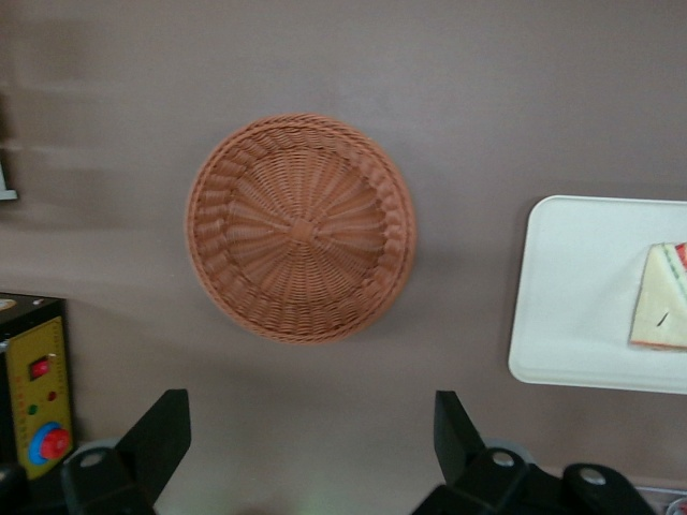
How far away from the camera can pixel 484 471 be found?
0.099 metres

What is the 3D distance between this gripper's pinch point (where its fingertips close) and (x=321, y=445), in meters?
0.545

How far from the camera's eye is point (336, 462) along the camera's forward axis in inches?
25.93

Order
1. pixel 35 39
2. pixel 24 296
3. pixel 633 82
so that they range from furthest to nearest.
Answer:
pixel 24 296, pixel 35 39, pixel 633 82

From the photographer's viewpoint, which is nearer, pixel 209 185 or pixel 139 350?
pixel 209 185

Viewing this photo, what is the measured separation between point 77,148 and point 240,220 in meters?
0.253

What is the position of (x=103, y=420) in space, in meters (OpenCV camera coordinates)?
(-0.396, 0.256, 0.674)

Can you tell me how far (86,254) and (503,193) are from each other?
0.601 metres

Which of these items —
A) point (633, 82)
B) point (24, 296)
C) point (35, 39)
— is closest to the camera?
point (633, 82)

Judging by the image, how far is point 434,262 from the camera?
22.60 inches

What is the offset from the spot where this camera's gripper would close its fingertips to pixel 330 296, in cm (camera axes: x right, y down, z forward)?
(-1.1, -0.6, 41.6)

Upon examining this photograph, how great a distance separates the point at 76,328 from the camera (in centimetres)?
64.1

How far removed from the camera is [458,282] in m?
0.578

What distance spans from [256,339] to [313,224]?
199 millimetres

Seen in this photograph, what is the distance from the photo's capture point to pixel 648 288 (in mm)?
555

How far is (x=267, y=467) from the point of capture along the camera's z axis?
2.201 feet

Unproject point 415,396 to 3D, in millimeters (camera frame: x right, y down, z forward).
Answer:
(104, 200, 622)

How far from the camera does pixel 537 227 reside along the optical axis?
54.9cm

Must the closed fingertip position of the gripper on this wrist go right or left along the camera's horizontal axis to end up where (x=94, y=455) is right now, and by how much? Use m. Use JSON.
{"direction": "left", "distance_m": 0.053}

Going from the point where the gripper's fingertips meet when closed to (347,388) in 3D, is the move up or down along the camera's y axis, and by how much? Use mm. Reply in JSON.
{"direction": "down", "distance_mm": 138}

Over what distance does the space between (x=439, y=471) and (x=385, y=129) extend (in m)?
0.520

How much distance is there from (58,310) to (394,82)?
0.580m

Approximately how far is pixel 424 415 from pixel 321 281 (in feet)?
0.856

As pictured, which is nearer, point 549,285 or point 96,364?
point 549,285

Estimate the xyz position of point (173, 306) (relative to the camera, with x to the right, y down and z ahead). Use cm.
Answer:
(-25.8, 6.4, 62.0)

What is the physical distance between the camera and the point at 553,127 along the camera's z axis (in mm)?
523

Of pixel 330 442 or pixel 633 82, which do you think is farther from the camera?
pixel 330 442
